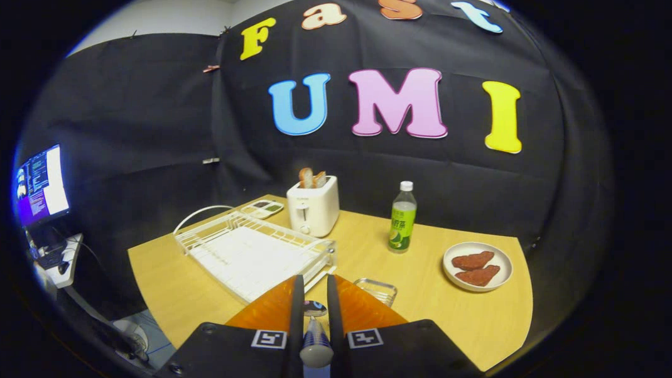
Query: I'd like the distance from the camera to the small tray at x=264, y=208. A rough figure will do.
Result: roughly 79 centimetres
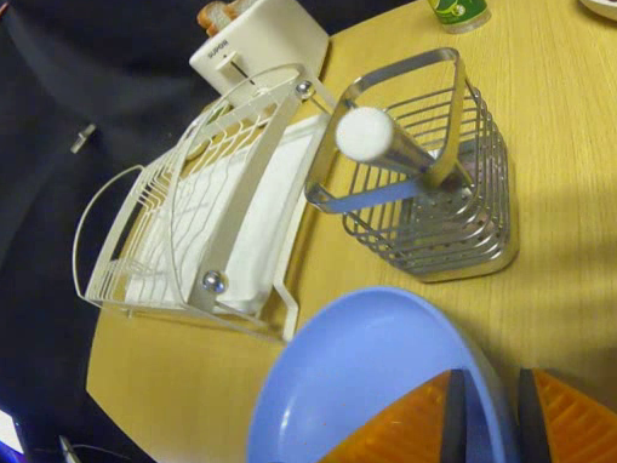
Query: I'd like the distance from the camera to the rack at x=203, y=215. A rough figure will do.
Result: roughly 51 centimetres
